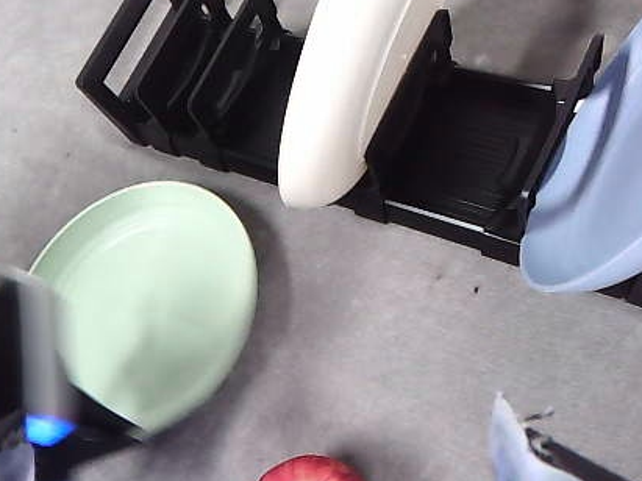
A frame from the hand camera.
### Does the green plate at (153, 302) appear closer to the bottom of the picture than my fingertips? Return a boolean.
False

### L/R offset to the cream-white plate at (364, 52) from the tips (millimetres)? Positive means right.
44

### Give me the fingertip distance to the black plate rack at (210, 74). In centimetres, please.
38.3

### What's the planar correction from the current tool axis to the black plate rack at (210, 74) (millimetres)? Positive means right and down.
[-37, -41]

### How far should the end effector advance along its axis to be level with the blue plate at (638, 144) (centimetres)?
27.0

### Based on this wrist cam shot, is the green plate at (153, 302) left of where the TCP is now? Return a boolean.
True

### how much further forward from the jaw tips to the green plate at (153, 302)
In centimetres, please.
36.3

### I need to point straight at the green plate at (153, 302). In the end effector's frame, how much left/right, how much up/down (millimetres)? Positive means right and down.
[-82, 117]

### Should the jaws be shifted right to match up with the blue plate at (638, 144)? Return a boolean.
True

